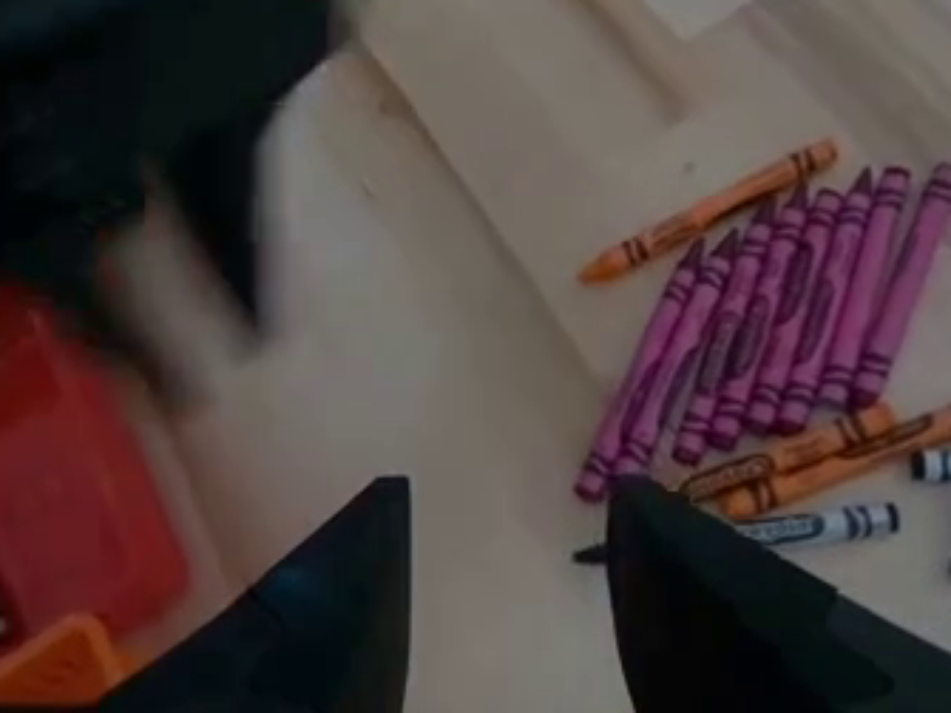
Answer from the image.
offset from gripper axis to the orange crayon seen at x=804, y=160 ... Right by 0.113 m; up by 0.008 m.
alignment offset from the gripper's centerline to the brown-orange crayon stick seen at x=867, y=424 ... Right by 0.114 m; down by 0.055 m.
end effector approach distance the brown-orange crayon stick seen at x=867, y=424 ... 0.138 m.
